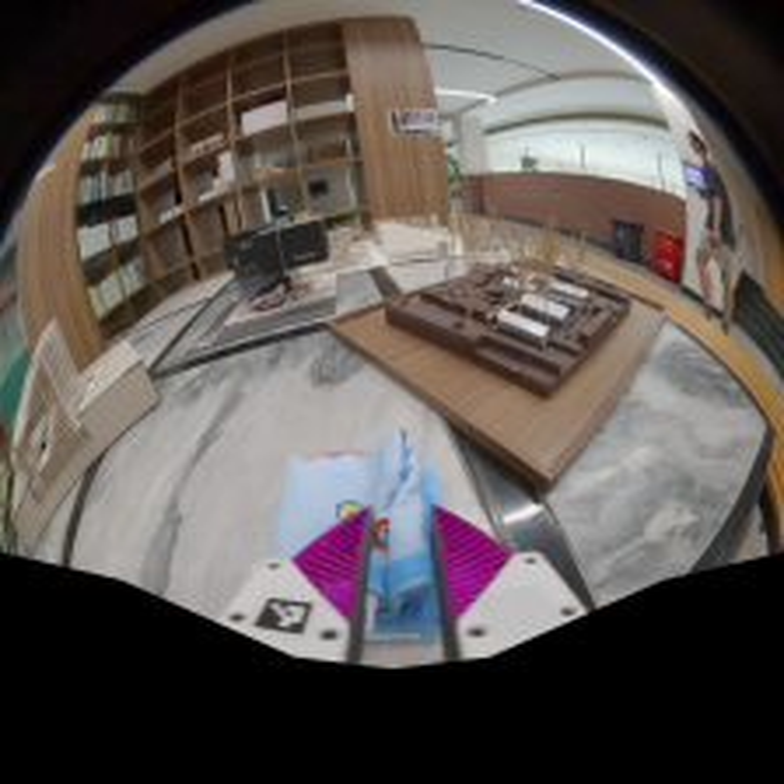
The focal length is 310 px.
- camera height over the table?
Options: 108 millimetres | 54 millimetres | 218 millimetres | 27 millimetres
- 218 millimetres
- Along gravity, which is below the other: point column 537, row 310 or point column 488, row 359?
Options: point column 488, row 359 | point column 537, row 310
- point column 488, row 359
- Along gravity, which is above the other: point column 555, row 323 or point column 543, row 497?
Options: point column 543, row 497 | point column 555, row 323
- point column 555, row 323
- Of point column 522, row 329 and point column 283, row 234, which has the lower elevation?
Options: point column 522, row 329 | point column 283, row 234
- point column 522, row 329
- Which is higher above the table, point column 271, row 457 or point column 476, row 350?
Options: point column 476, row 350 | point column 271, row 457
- point column 476, row 350
